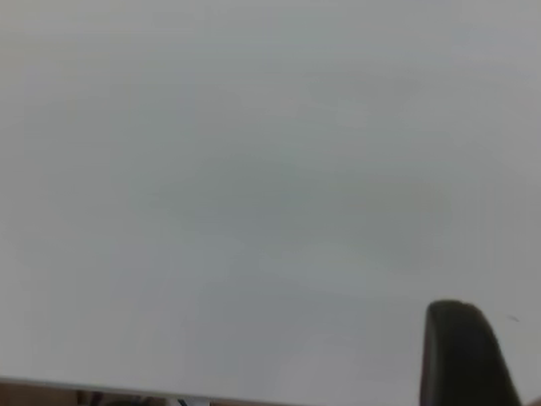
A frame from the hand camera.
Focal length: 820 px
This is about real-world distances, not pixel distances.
If I drew a straight line from pixel x=186, y=24 to pixel x=440, y=279, how long would it be? ~24.7 cm
Pixel x=217, y=218 from pixel x=392, y=403, distance? ~15.2 cm
I want the one farther from the camera, pixel x=512, y=82 or pixel x=392, y=403. pixel x=512, y=82
I'd like the distance from the camera to pixel x=217, y=218. ~51.0 cm
How much further away from here is pixel x=186, y=24 than pixel x=440, y=279? ~8.0 cm
Checking: how far is pixel x=536, y=190 from my camera right now? ~50.8 cm
Pixel x=385, y=86 — depth? ~54.2 cm
